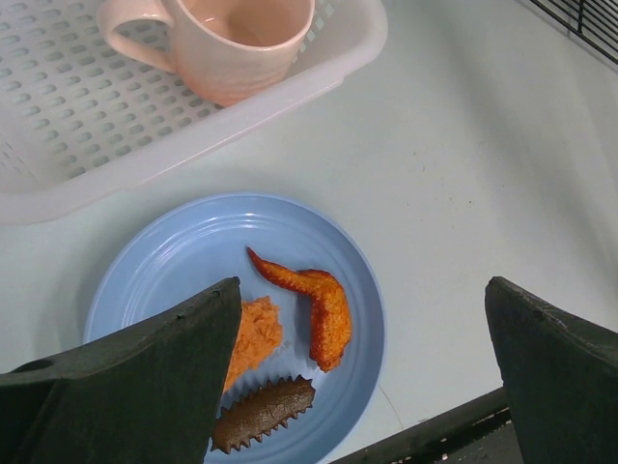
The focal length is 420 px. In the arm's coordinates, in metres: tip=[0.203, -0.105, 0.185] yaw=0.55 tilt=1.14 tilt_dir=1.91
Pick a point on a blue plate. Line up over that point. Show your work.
Blue plate: at (183, 253)
Where the gripper would land: (271, 305)
Offset right in the image ≈ -0.058 m
Offset up in the image ≈ 0.035 m
Image right, in the arm's axes = (cos(yaw), sin(yaw)) = (cos(0.55), sin(0.55)) = (0.853, 0.523)
Image up, in the arm's axes = (-sin(yaw), cos(yaw)) = (-0.523, 0.853)
Move = offset right · image right + offset up · image up = -0.058 · (0.853, 0.523) + 0.035 · (-0.523, 0.853) = (-0.068, 0.000) m
Target = tip + move = (0.203, -0.105) + (-0.068, 0.000) = (0.135, -0.105) m
Length of the move = √((-0.068)² + 0.000²) = 0.068 m
Lined up before moving (within 0.02 m)? 0.068 ≥ 0.02, so no
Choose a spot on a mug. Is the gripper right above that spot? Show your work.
Mug: at (254, 48)
Where the gripper would land: (271, 305)
Offset right in the image ≈ -0.032 m
Offset up in the image ≈ 0.146 m
Image right, in the arm's axes = (cos(yaw), sin(yaw)) = (cos(0.55), sin(0.55)) = (0.853, 0.523)
Image up, in the arm's axes = (-sin(yaw), cos(yaw)) = (-0.523, 0.853)
Move = offset right · image right + offset up · image up = -0.032 · (0.853, 0.523) + 0.146 · (-0.523, 0.853) = (-0.104, 0.108) m
Target = tip + move = (0.203, -0.105) + (-0.104, 0.108) = (0.099, 0.003) m
Length of the move = √((-0.104)² + 0.108²) = 0.150 m
Lined up (within 0.02 m)? 0.150 ≥ 0.02, so no
